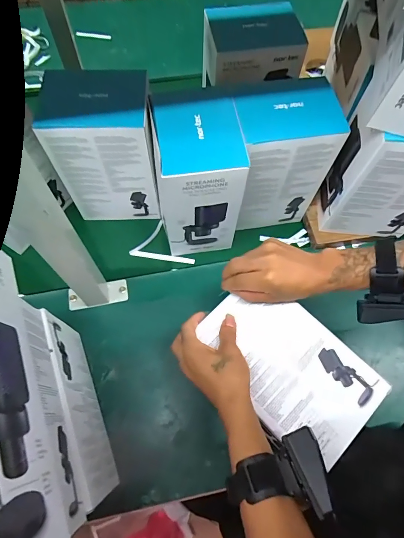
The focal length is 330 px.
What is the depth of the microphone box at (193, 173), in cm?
54.1
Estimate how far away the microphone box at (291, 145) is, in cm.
56.4
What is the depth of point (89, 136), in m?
0.503
